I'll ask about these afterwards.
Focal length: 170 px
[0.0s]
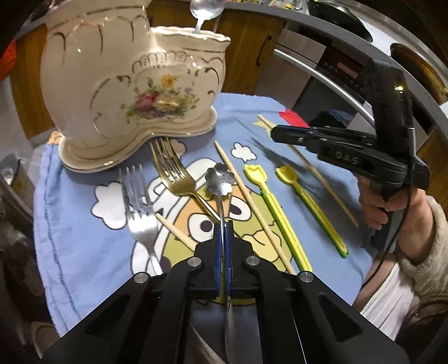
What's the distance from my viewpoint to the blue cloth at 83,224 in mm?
I'd say 102 mm.
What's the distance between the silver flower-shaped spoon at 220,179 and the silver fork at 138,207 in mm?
Looks like 75 mm.
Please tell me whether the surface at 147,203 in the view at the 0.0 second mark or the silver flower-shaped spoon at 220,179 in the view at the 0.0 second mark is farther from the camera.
That's the silver flower-shaped spoon at 220,179 in the view at the 0.0 second mark.
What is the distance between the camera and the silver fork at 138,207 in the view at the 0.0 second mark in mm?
The depth is 128 mm.
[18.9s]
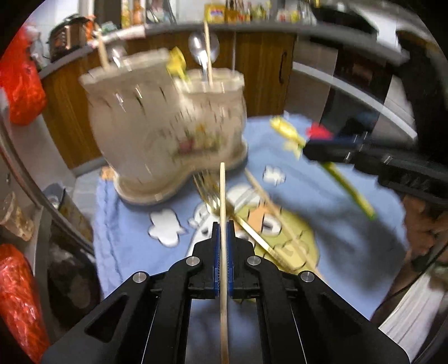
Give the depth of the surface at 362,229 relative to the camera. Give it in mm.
That's 169 mm.
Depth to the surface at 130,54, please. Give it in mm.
The camera is 582 mm from the surface at 130,54.
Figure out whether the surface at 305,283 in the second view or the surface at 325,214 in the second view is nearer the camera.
The surface at 305,283 in the second view, it seems.
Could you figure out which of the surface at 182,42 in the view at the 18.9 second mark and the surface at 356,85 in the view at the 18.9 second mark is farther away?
My answer is the surface at 182,42 in the view at the 18.9 second mark.
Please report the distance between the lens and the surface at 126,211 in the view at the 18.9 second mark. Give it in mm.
Approximately 180 mm.
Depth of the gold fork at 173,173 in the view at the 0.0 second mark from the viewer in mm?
It's 156 mm away.
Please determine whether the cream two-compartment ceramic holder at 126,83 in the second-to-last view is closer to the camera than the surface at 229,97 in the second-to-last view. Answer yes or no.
Yes
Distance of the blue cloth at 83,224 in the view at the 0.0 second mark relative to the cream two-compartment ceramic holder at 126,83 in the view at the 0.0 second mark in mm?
Roughly 110 mm in a straight line.
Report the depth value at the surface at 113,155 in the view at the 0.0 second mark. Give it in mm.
123 mm or so.
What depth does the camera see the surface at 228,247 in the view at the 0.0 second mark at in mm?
The camera is 94 mm from the surface at 228,247 in the view at the 0.0 second mark.
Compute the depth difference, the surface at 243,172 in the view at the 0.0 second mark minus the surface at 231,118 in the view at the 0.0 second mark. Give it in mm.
Looks like -50 mm.
